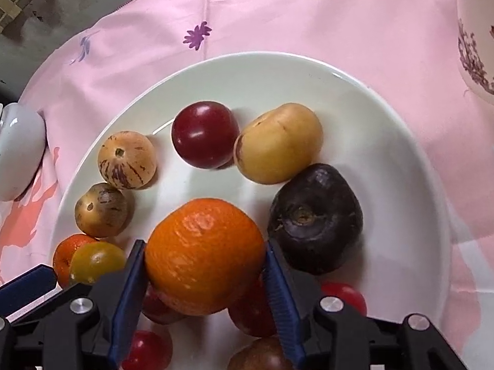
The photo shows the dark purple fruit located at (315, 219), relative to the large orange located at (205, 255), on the right.
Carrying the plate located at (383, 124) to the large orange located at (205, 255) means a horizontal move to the left in the frame.
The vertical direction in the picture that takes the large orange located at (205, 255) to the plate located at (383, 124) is up.
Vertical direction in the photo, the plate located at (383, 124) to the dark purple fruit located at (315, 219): down.
